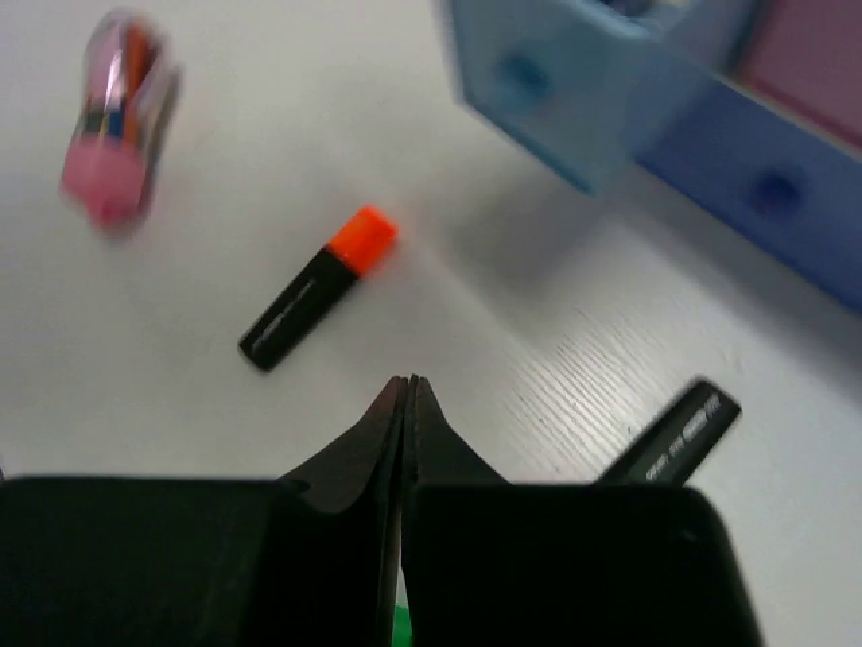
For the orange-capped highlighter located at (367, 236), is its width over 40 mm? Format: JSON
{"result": false}
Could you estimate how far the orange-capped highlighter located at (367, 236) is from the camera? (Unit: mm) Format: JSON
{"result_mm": 283}
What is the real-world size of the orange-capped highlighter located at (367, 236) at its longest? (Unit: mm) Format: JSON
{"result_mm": 104}
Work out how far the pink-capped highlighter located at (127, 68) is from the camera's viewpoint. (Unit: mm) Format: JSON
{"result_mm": 322}
